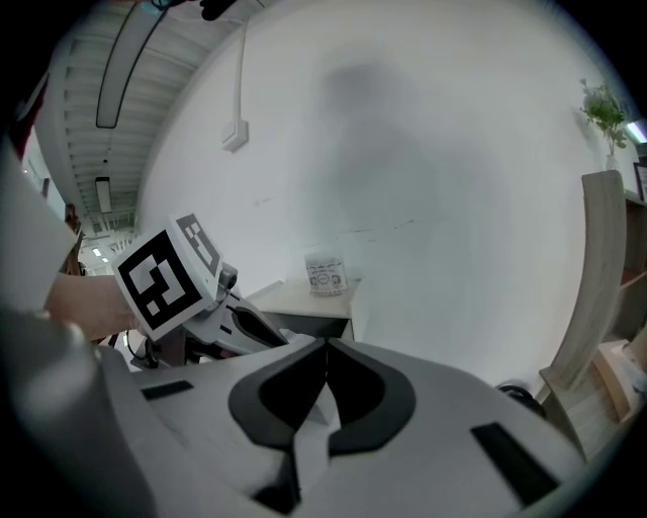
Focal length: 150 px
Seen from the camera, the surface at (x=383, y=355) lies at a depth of 2.9in.
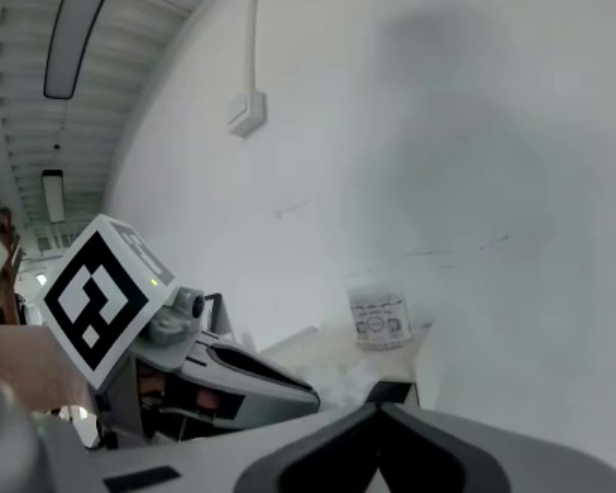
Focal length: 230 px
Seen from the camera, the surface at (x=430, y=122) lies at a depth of 11.3in.
